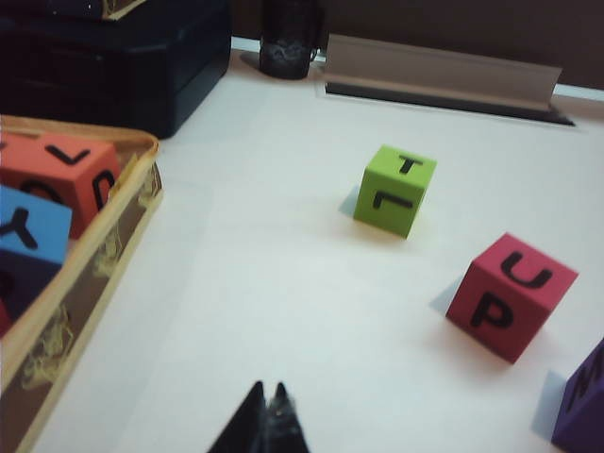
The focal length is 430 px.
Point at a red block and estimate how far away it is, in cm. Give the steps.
Position in the image: (510, 297)
Endpoints: (475, 339), (538, 250)
Size in the image = sqrt((538 - 475)^2 + (339 - 250)^2) = 109 px
Physical size: about 7.1 cm
Distance = focal length * physical size / size in the image = 430 * 7.1 / 109 = 28.0 cm
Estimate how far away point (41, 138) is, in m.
0.30
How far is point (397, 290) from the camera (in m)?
0.31
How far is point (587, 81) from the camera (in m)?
0.72
